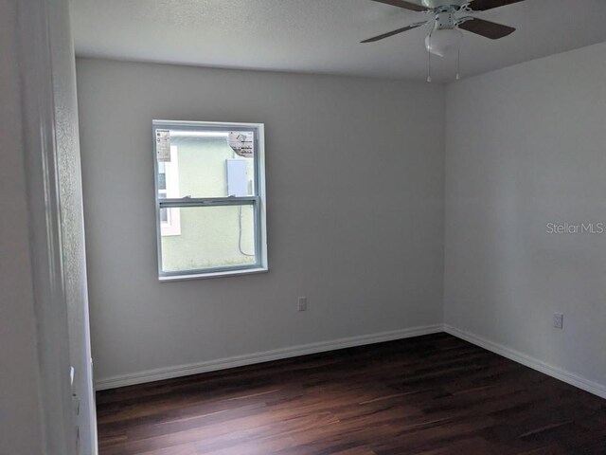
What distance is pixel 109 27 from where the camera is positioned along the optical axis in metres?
2.69

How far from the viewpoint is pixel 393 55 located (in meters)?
3.45

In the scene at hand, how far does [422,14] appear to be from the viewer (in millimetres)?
2535

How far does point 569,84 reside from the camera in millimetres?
3428

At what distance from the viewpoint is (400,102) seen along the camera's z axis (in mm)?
4379

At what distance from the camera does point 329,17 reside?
8.46 feet

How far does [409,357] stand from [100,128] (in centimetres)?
310

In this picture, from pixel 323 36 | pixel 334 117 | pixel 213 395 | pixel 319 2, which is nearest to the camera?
pixel 319 2

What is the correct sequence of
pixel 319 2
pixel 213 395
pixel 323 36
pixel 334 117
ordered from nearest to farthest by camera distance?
pixel 319 2 → pixel 323 36 → pixel 213 395 → pixel 334 117

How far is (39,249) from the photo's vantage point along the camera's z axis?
441mm

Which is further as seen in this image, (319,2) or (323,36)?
(323,36)

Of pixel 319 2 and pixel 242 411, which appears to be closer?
pixel 319 2

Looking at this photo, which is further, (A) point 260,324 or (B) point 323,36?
(A) point 260,324

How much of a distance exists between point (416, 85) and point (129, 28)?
269cm

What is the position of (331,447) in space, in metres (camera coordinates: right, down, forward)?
(0.17, 1.28, 2.75)

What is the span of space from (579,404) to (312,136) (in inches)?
111

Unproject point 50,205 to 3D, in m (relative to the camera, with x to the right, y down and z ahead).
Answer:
(-0.25, -0.02, 0.46)

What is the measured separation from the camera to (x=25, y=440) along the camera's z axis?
17.8 inches

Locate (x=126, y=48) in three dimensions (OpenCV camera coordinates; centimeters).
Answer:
(-117, -118, 312)

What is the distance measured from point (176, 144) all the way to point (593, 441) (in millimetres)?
3434

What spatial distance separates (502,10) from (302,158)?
1.94m

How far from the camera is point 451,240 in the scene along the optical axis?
4.63 meters

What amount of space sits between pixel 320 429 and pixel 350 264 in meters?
1.68
